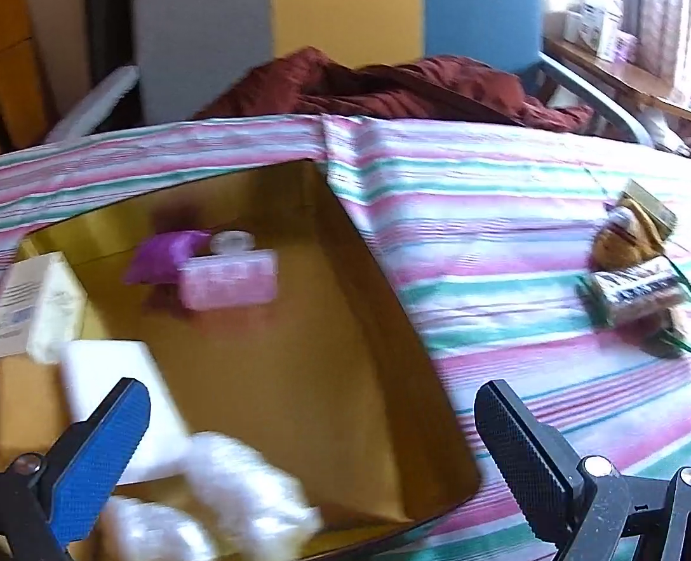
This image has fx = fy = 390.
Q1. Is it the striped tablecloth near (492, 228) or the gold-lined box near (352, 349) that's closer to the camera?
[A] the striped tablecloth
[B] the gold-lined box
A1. B

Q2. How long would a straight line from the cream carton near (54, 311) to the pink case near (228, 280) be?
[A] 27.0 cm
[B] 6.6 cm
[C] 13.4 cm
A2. C

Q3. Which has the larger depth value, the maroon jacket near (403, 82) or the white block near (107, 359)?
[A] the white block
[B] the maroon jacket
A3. B

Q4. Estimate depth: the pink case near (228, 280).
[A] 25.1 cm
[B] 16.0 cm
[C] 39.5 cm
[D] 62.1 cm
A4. A

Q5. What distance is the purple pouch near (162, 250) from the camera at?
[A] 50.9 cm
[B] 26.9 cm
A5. B

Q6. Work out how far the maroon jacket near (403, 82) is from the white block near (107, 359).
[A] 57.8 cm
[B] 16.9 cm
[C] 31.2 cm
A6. A

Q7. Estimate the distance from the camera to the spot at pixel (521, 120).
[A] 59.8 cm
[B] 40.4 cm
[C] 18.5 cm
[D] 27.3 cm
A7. A

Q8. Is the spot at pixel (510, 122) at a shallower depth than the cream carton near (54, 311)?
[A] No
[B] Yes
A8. A

